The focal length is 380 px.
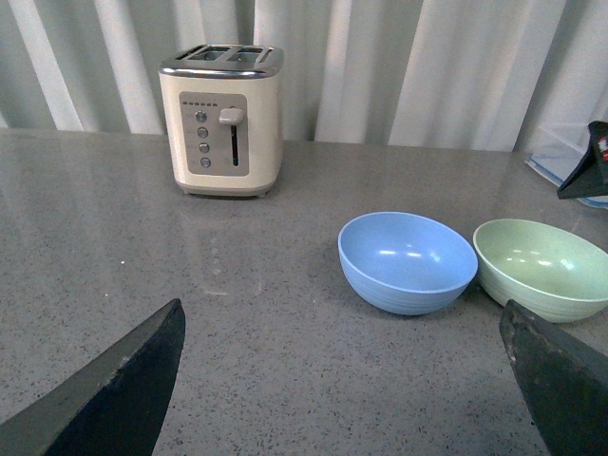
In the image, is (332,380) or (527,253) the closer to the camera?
(332,380)

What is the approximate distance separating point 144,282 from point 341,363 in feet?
0.715

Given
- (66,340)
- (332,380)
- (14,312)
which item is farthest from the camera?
(14,312)

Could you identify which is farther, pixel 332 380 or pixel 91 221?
pixel 91 221

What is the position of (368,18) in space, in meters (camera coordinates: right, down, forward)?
(0.110, -0.368, 0.644)

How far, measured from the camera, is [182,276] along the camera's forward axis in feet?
1.313

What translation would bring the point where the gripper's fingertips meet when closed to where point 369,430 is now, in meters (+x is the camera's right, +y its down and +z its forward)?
(0.037, 0.116, 0.161)

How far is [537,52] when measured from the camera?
2.203 feet

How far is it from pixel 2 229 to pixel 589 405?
0.587 m

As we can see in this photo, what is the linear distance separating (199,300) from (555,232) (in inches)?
15.06

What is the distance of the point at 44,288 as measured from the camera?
378mm

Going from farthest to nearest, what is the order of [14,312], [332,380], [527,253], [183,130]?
[183,130] > [527,253] > [14,312] > [332,380]

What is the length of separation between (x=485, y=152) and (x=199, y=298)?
2.223 feet

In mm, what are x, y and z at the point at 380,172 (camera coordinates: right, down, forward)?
(135, -108, 667)

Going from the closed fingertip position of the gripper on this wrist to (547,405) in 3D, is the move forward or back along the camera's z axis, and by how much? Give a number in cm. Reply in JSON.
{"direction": "back", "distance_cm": 1.8}

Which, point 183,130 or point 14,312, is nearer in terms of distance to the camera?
point 14,312

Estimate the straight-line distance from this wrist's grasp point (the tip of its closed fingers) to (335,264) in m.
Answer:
0.326

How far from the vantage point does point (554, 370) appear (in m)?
0.082

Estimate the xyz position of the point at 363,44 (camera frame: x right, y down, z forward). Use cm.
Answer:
(10.6, -33.6, 66.9)

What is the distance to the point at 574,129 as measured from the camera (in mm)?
721

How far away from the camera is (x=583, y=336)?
348 mm

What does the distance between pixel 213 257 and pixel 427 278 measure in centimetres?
23.4

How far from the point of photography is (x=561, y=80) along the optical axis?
70.7 centimetres

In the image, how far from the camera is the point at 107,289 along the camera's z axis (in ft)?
1.243

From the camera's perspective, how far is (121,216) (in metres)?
0.504

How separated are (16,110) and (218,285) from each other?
0.703 meters

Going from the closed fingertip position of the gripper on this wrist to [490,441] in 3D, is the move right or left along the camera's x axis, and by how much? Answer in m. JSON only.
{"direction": "right", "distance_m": 0.120}
